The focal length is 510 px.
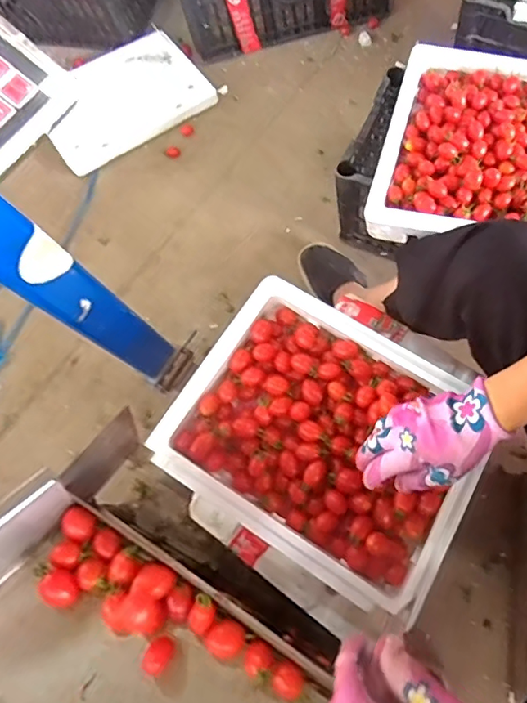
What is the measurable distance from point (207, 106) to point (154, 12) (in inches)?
14.20

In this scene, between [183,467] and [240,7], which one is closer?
[183,467]

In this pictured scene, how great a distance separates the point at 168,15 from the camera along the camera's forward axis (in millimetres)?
1211

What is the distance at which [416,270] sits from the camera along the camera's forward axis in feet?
2.047

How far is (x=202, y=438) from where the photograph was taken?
639mm

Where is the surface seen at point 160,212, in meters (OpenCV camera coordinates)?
(-0.202, -0.288, 1.043)

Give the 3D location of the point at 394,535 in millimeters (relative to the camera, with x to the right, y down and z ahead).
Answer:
(145, 193, 570)

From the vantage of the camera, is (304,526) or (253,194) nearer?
(304,526)

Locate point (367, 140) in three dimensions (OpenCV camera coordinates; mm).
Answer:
(177, -364, 809)

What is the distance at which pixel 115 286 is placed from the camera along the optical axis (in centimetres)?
102.3

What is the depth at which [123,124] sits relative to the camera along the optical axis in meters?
1.096

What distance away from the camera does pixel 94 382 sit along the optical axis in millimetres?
969

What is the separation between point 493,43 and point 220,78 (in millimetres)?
592

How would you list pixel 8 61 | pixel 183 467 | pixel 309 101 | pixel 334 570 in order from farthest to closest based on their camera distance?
1. pixel 309 101
2. pixel 183 467
3. pixel 334 570
4. pixel 8 61

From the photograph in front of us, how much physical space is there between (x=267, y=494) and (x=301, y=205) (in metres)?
0.593

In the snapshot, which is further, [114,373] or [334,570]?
[114,373]

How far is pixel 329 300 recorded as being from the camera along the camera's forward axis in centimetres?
87.5

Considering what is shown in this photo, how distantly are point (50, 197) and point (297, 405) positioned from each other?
75.8 cm

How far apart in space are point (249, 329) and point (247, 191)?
1.563 ft

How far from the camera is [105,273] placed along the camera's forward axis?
102.3cm

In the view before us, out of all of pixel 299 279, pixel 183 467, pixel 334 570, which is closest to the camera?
pixel 334 570

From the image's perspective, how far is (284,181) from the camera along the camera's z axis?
40.58 inches

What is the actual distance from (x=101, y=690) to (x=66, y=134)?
984mm
